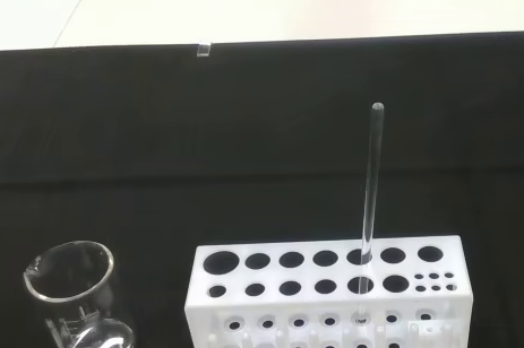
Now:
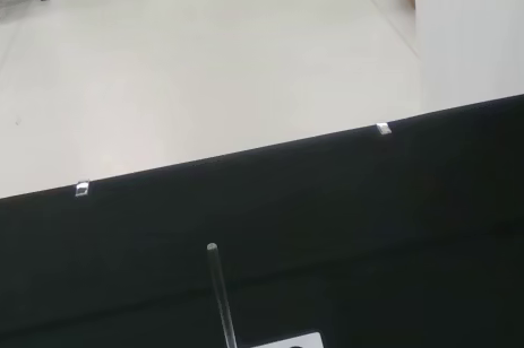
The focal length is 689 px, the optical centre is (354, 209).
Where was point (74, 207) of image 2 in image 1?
[194, 66]
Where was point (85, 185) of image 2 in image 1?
[207, 46]
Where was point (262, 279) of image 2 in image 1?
[386, 173]
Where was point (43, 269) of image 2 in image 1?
[158, 123]
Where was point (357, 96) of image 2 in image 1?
[478, 15]
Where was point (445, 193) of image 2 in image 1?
out of view
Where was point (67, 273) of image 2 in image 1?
[182, 132]
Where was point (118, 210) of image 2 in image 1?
[239, 77]
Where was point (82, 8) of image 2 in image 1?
out of view
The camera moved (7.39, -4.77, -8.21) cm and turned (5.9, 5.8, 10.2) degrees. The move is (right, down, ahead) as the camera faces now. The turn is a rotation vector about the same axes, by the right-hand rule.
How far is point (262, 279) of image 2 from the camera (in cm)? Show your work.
Match in image 1: (386, 173)
Lens distortion: small
Corrected for the turn = (386, 173) rotated by (-5.9, -5.8, -10.2) degrees = (316, 245)
Shift in x = 316 - 262 = 54 px
Pixels from centre = 316 - 354 = -38 px
Depth = (focal length · move right - pixels from centre · move ahead) / shift = (689 · 7.39 - (-38) · (-8.21)) / 54 = (5091.71 - 311.98) / 54 = 4779.73 / 54 = 88.5 cm
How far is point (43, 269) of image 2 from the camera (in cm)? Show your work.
Match in image 1: (158, 123)
Lens distortion: small
Corrected for the turn = (158, 123) rotated by (-5.9, -5.8, -10.2) degrees = (75, 236)
Shift in y = 236 - 269 = -33 px
Pixels from centre = 236 - 209 = 27 px
Depth = (focal length · move down - pixels from centre · move ahead) / shift = (689 · (-4.77) - 27 · (-8.21)) / (-33) = (-3286.53 - (-221.67)) / (-33) = -3064.86 / (-33) = 92.9 cm
